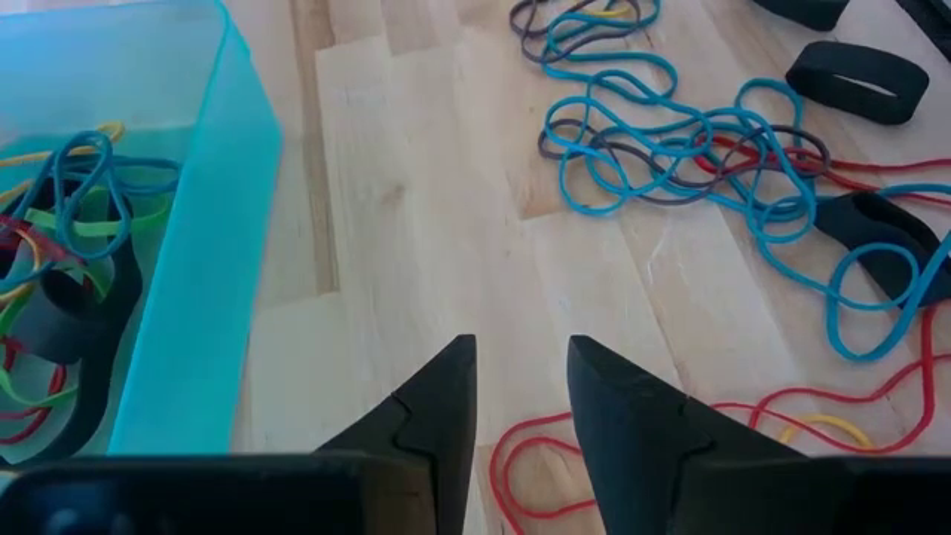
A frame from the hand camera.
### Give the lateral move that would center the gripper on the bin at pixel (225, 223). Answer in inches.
4.5 left

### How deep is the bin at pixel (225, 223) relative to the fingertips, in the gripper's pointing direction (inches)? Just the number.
3.7

